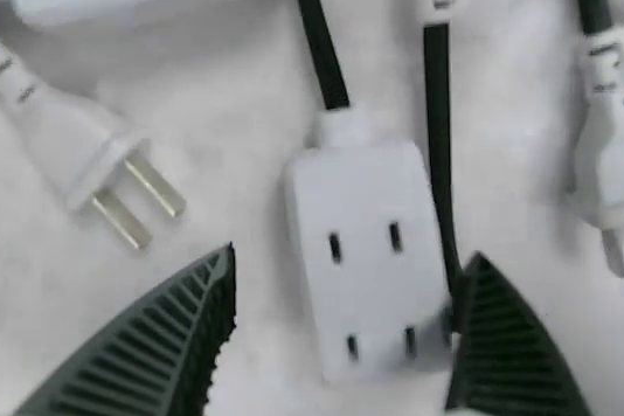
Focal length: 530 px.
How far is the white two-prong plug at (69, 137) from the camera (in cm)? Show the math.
True size: about 1.8 cm
Opposite edges: (35, 162), (107, 110)
Size in pixels = sqrt((107 - 35)^2 + (162 - 110)^2) = 89 px
Distance from the camera = focal length * true size / size in pixels = 530 * 1.8 / 89 = 10.7 cm
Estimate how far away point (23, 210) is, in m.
0.119
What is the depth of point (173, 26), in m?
0.103
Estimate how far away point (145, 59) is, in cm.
10.6
